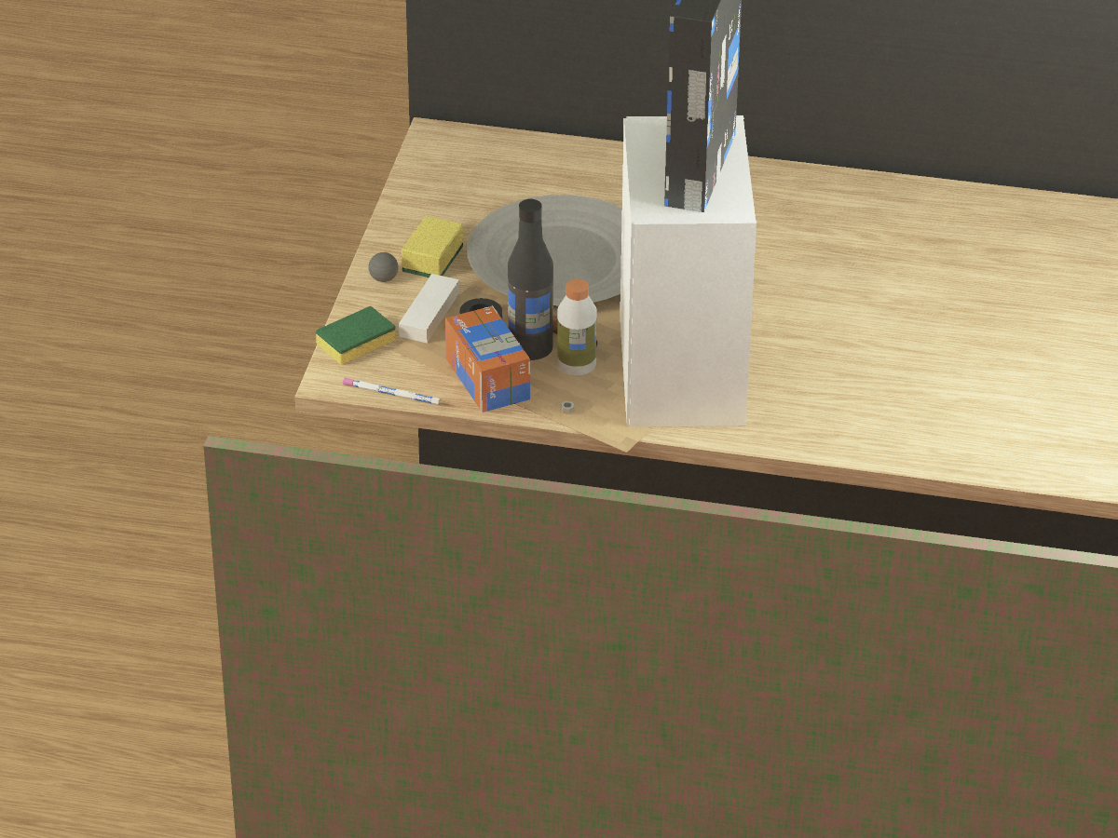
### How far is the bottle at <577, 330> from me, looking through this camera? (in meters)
4.29 metres

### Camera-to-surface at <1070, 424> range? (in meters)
4.26 metres

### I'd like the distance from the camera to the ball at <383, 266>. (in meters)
4.47 metres

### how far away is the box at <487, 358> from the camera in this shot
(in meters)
4.25 metres

